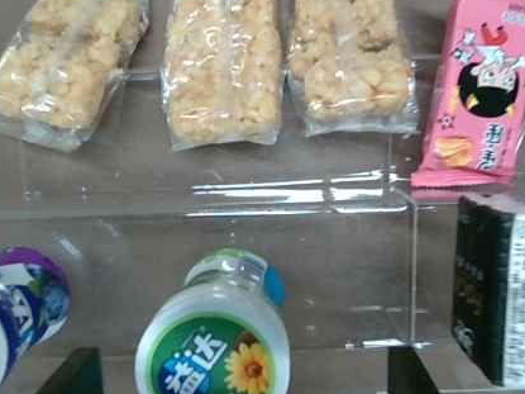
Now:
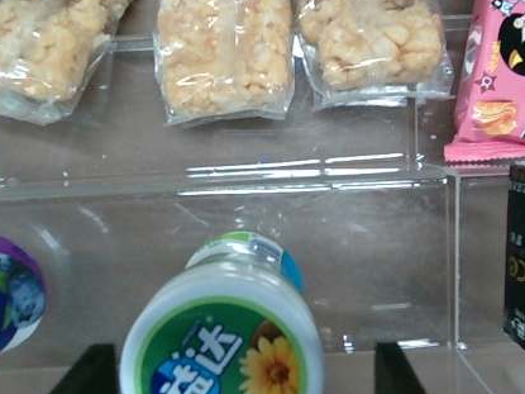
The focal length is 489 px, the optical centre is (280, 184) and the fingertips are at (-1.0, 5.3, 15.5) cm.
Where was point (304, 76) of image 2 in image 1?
[292, 107]
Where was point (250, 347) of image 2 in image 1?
[233, 350]
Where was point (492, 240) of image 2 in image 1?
[448, 255]
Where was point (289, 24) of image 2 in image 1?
[278, 64]
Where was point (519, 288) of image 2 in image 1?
[460, 301]
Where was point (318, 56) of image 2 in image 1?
[303, 93]
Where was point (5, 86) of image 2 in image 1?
[34, 117]
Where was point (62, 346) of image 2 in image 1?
[82, 339]
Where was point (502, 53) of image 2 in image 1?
[461, 97]
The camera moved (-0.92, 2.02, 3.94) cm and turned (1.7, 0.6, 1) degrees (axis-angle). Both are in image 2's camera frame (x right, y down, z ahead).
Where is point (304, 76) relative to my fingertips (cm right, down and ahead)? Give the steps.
Match in image 1: (292, 107)
Lens distortion: small
Without the rotation = (292, 107) rotated by (-1.7, -0.6, -1) degrees = (286, 122)
Shift in y = 122 - 76 = 46 px
Pixels from centre = 122 - 184 = -62 px
Depth = (focal length · move down - pixels from centre · move ahead) / shift = (489 · 2.02 - (-62) · 3.94) / 46 = (987.78 - (-244.28)) / 46 = 1232.06 / 46 = 26.8 cm
Right of the camera = (x - centre x) · depth / focal length = (304 - 280) · 26.8 / 489 = 1.3 cm
Down from the camera = (y - centre y) · depth / focal length = (76 - 184) · 26.8 / 489 = -5.9 cm
Offset = (right, down, depth) - fingertips = (1.3, -5.9, 26.8) - (-1.0, 5.3, 15.5) = (2.3, -11.2, 11.3) cm
Between the fingers? no
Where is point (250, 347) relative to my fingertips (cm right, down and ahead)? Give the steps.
Match in image 1: (233, 350)
Lens distortion: small
Without the rotation = (233, 350) rotated by (-1.7, -0.6, -1) degrees = (230, 367)
Shift in x = 230 - 250 = -20 px
Pixels from centre = 230 - 280 = -50 px
Depth = (focal length · move right - pixels from centre · move ahead) / shift = (489 · (-0.92) - (-50) · 3.94) / (-20) = (-449.88 - (-197)) / (-20) = -252.88 / (-20) = 12.6 cm
Right of the camera = (x - centre x) · depth / focal length = (250 - 280) · 12.6 / 489 = -0.8 cm
Down from the camera = (y - centre y) · depth / focal length = (347 - 184) · 12.6 / 489 = 4.2 cm
Offset = (right, down, depth) - fingertips = (-0.8, 4.2, 12.6) - (-1.0, 5.3, 15.5) = (0.2, -1.1, -2.9) cm
Between the fingers? maybe
